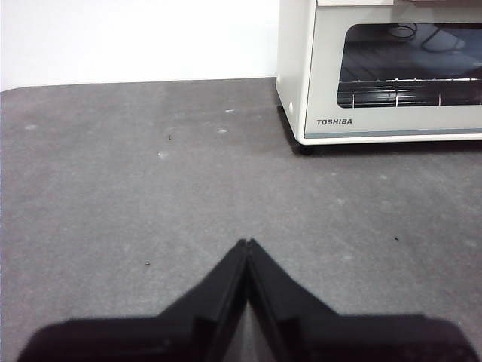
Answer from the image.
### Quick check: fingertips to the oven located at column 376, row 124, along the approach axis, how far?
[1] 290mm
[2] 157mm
1

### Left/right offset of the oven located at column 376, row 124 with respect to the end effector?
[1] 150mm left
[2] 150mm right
2

